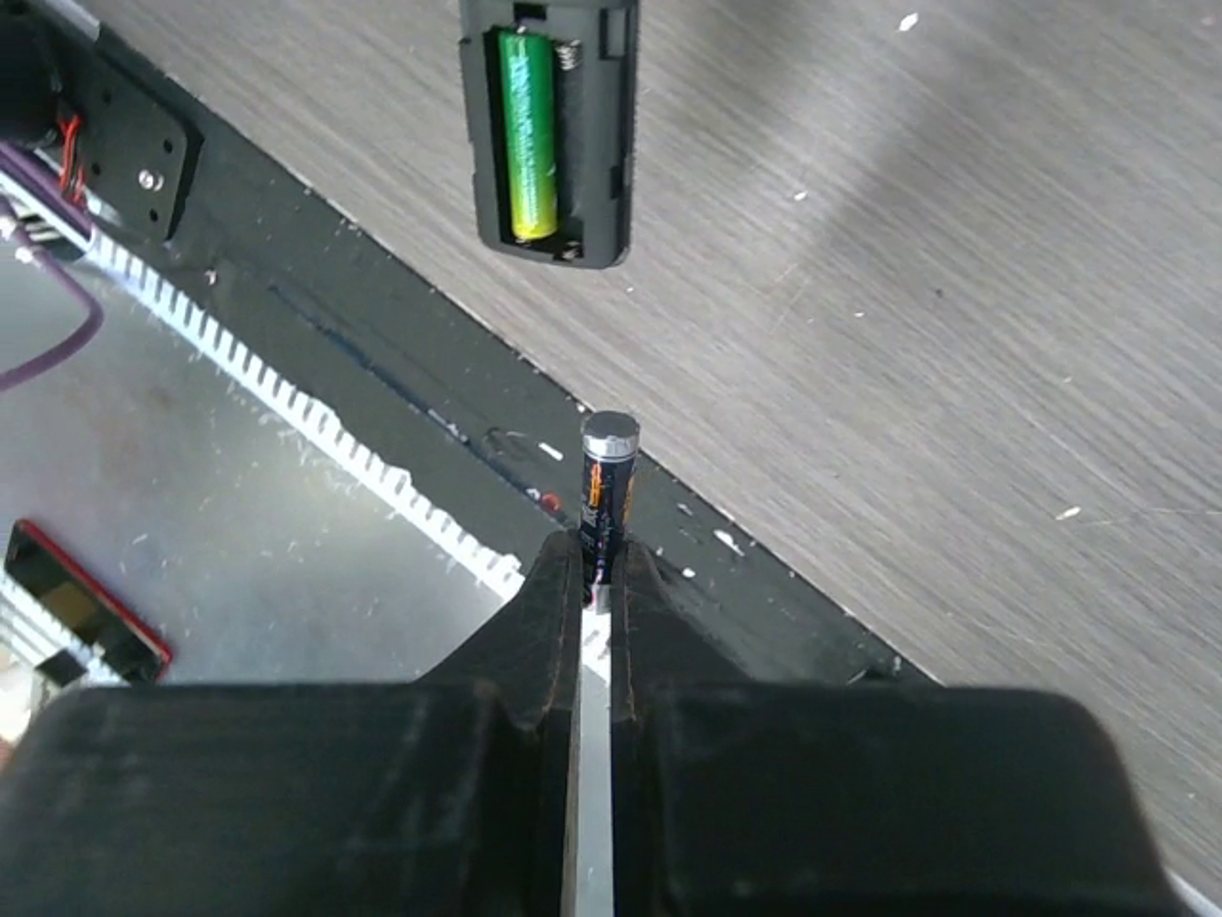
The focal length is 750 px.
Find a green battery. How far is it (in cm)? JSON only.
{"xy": [527, 58], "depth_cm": 14.7}
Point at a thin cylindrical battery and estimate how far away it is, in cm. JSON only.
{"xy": [608, 434], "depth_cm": 12.3}
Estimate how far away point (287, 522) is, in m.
0.452
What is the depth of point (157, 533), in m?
0.508
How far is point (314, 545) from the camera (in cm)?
45.1
